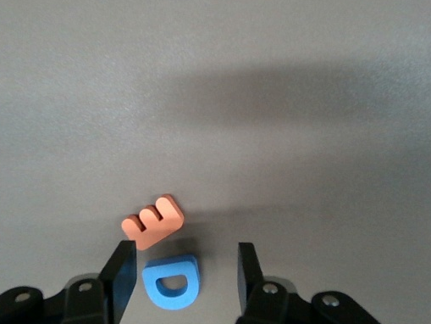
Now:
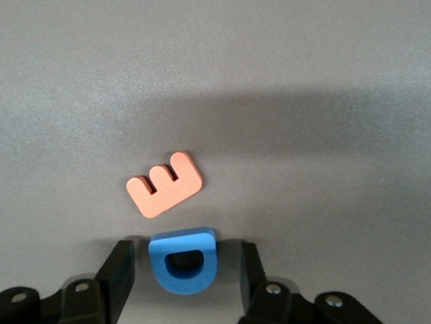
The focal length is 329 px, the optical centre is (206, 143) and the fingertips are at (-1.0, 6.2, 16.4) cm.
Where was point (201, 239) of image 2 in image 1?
[185, 266]
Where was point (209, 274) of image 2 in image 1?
[193, 293]
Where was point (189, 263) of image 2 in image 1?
[176, 285]
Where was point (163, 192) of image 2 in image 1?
[151, 230]
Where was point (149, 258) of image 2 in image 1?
[143, 281]
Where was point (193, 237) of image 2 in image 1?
[177, 265]
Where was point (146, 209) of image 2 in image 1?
[138, 243]
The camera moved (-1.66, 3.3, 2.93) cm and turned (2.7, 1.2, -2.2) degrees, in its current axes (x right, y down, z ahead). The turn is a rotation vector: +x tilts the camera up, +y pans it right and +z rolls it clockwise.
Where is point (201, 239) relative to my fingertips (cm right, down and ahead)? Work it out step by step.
Match in image 1: (185, 266)
Lens distortion: small
With the camera's turn undone = (185, 266) rotated by (-2.7, -1.2, 2.2) degrees = (172, 283)
Parallax in y = 283 − 239 = 44 px
Pixels from centre = 283 − 143 = 140 px
Depth = (focal length × move down − pixels from centre × move ahead) / parallax = (329 × 3.3 − 140 × 2.93) / 44 = (1085.7 − 410.2) / 44 = 675.5 / 44 = 15.4 cm
Right of the camera = (x − centre x) × depth / focal length = (201 − 206) × 15.4 / 329 = -0.2 cm
Down from the camera = (y − centre y) × depth / focal length = (239 − 143) × 15.4 / 329 = 4.5 cm
Offset = (right, down, depth) − fingertips = (-0.2, 4.5, 15.4) − (-1.0, 6.2, 16.4) = (0.8, -1.7, -1.0) cm
Would the fingertips close on that exact spot? maybe
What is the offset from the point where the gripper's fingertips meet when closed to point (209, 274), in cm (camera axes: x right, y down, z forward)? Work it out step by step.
Match in image 1: (193, 293)
Lens distortion: small
With the camera's turn undone = (193, 293) rotated by (-2.7, -1.2, 2.2) degrees = (180, 312)
Parallax in y = 312 − 274 = 38 px
Pixels from centre = 312 − 143 = 169 px
Depth = (focal length × move down − pixels from centre × move ahead) / parallax = (329 × 3.3 − 169 × 2.93) / 38 = (1085.7 − 495.17) / 38 = 590.53 / 38 = 15.5 cm
Right of the camera = (x − centre x) × depth / focal length = (209 − 206) × 15.5 / 329 = 0.1 cm
Down from the camera = (y − centre y) × depth / focal length = (274 − 143) × 15.5 / 329 = 6.2 cm
Offset = (right, down, depth) − fingertips = (0.1, 6.2, 15.5) − (-1.0, 6.2, 16.4) = (1.1, 0.0, -0.9) cm
Would the fingertips close on that exact spot? yes
